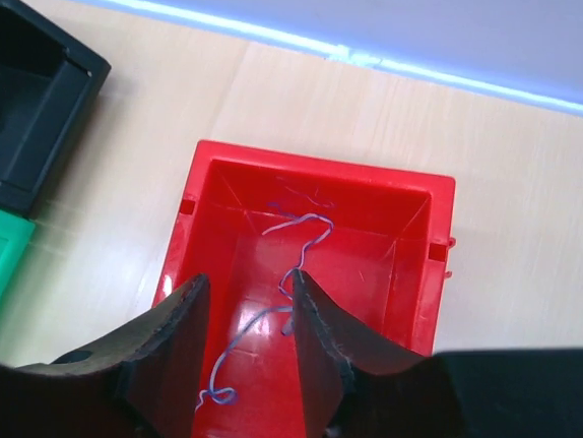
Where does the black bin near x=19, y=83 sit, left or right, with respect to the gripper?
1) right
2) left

2

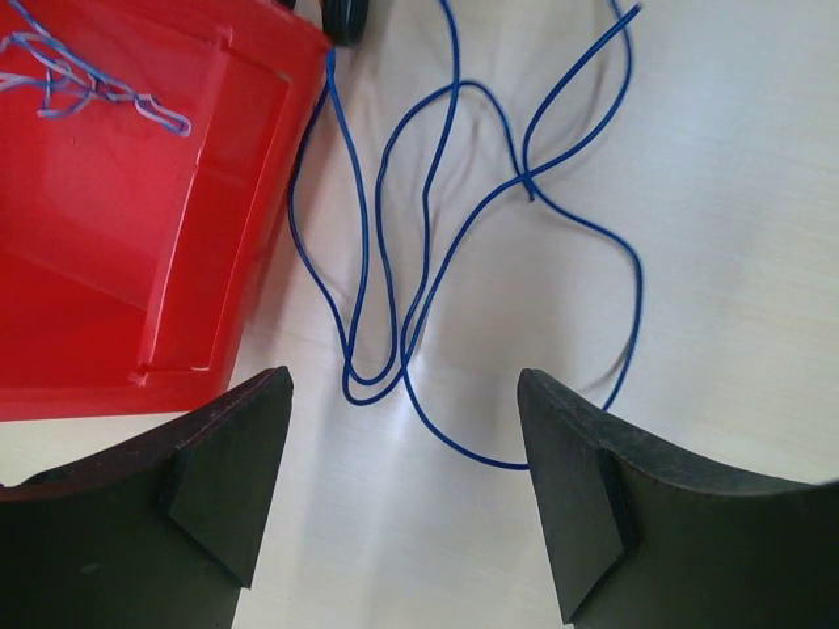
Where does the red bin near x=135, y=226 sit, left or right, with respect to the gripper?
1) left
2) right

1

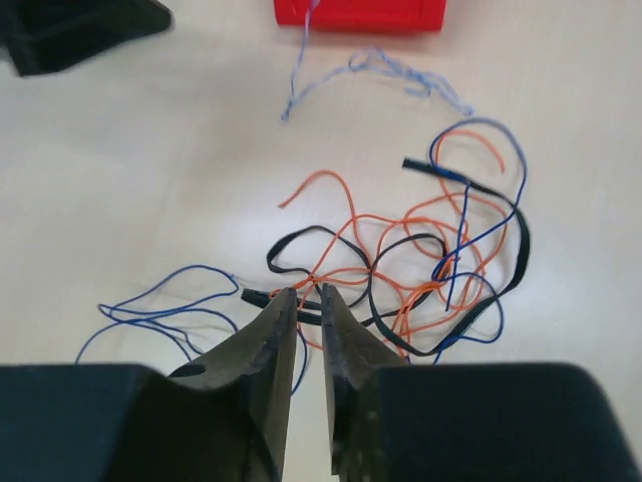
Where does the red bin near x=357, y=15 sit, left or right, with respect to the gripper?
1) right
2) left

1

